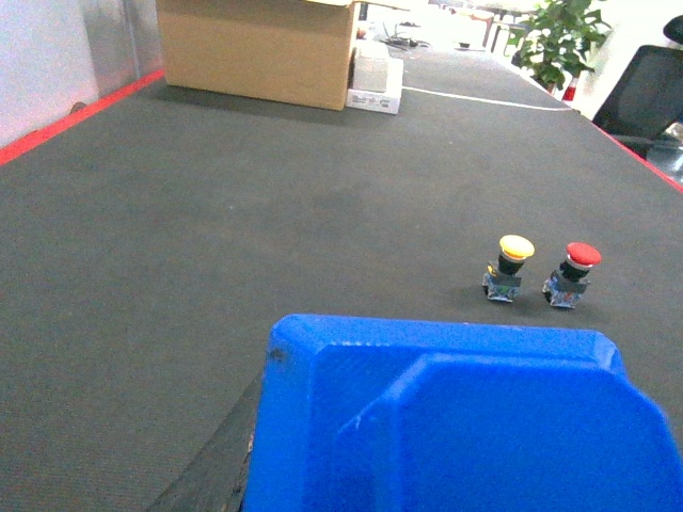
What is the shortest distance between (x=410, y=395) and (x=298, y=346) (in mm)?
22

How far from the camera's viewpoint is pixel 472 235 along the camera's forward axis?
660mm

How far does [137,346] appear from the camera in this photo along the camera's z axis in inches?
16.11

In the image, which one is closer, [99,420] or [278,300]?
[99,420]

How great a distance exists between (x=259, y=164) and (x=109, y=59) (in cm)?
52.9

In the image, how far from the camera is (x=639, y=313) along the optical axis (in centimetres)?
54.8

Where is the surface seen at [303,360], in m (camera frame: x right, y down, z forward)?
(-0.007, 0.013, 0.062)

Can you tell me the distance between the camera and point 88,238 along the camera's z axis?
0.54 meters

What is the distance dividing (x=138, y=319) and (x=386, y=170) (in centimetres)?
53.9

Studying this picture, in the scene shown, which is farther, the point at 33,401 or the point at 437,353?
the point at 33,401

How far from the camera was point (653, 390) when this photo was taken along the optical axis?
443 millimetres

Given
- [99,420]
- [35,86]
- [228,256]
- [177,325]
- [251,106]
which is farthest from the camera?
[251,106]

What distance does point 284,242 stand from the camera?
0.58 m

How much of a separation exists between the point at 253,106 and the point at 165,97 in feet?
0.66

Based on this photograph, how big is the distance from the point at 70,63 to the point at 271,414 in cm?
105.3

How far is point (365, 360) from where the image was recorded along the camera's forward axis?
0.06m

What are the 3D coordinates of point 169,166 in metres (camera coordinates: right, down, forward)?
(-0.306, -0.170, 0.725)

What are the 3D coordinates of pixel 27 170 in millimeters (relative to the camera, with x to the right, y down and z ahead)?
(-493, -149, 654)

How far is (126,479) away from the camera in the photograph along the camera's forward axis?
312mm

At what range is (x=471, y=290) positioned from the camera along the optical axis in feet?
1.77

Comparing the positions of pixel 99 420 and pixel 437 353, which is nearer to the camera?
pixel 437 353

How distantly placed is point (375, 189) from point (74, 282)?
1.535ft

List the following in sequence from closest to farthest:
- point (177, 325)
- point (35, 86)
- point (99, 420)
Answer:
point (99, 420) < point (177, 325) < point (35, 86)
